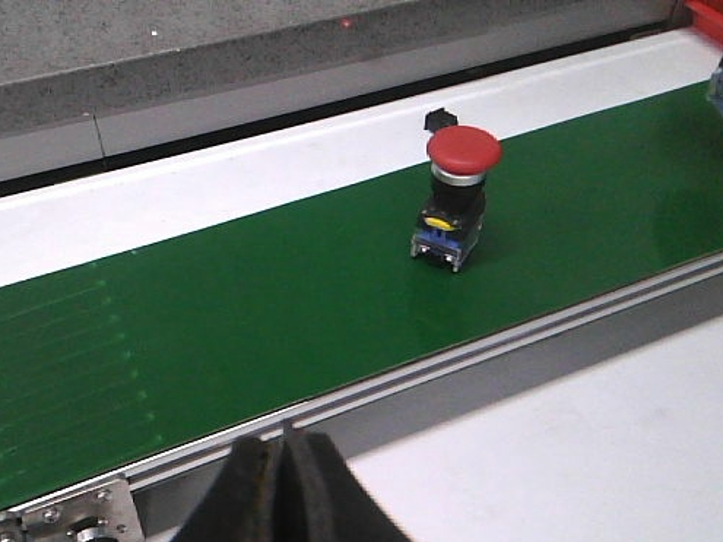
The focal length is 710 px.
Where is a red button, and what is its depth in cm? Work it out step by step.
Location: (462, 149)
Edge pixels: (427, 150), (501, 150)
Span in pixels = 501 − 427 = 74 px
Physical span ≈ 3.7 cm
Distance from the camera = focal length × physical span ÷ span in pixels = 710 × 3.7 ÷ 74 = 35.5 cm
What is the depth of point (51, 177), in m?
0.60
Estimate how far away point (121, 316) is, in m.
0.41
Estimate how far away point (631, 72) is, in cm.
68.3
